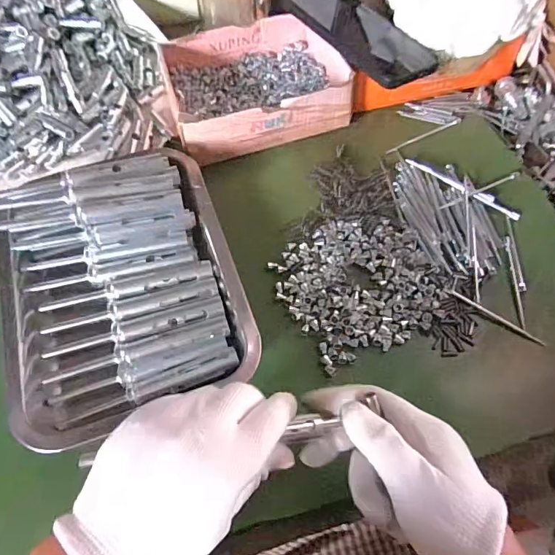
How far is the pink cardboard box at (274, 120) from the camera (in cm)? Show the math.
Opposite edges: (171, 111), (347, 64)
Physical size ≈ 19.2 cm
Size in pixels = √((347 − 171)² + (111 − 64)²) = 182 px
Focal length ≈ 420 px
Distance from the camera = focal length × physical size ÷ size in pixels = 420 × 19.2 ÷ 182 = 44.3 cm
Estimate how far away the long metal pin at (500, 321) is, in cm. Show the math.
Opposite edges: (445, 290), (543, 346)
Physical size ≈ 9.3 cm
Size in pixels = √((543 − 445)² + (346 − 290)²) = 113 px
Distance from the camera = focal length × physical size ÷ size in pixels = 420 × 9.3 ÷ 113 = 34.6 cm
